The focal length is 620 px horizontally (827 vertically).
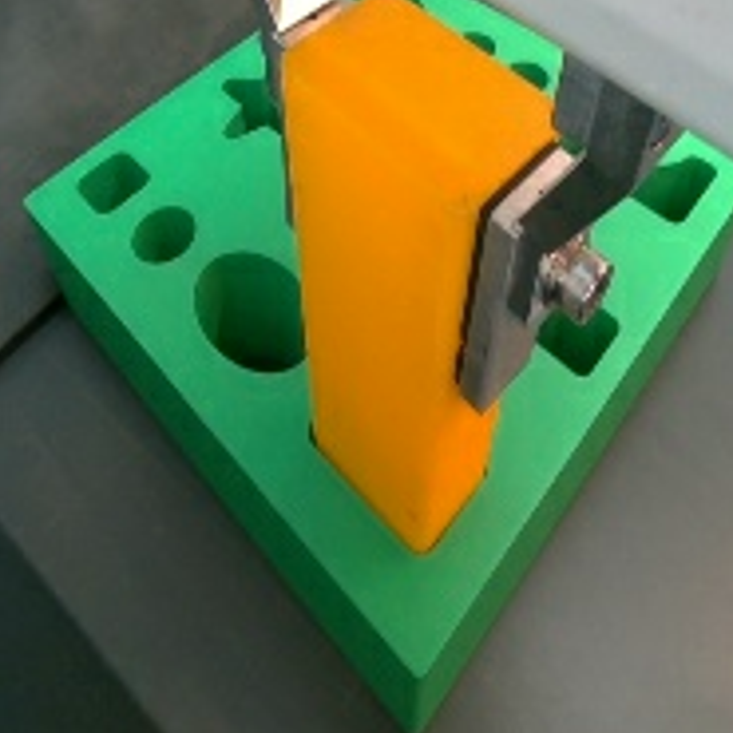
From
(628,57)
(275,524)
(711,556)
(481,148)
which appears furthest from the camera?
(711,556)

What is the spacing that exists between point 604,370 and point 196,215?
0.552 feet

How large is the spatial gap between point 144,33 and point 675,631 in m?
0.340

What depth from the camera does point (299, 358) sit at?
27.1 cm

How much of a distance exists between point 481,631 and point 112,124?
27.6 centimetres

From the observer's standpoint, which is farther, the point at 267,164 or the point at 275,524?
the point at 267,164

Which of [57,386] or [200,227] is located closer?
[200,227]

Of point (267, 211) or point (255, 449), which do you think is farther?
point (267, 211)

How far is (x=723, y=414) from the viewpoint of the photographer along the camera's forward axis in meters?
0.266

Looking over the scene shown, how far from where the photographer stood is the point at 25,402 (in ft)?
0.931

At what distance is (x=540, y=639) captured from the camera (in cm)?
22.0

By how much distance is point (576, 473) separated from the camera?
0.728ft

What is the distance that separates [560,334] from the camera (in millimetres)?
253

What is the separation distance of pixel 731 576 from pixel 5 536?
0.284 m

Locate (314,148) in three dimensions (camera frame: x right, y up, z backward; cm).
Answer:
(-1.1, 3.4, -13.2)

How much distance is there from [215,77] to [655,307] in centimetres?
21.9

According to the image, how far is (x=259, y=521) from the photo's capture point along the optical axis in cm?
21.7

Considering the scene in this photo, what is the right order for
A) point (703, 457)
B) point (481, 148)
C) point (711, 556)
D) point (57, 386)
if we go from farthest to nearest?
point (57, 386) → point (703, 457) → point (711, 556) → point (481, 148)

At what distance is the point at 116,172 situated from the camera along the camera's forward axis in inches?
11.33

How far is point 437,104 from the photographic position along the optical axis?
12.1 cm

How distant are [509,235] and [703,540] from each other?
179 millimetres

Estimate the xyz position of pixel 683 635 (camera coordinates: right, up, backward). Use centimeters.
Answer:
(11.4, -7.3, -21.9)

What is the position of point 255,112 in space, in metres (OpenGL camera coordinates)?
(-0.057, 0.097, -0.321)
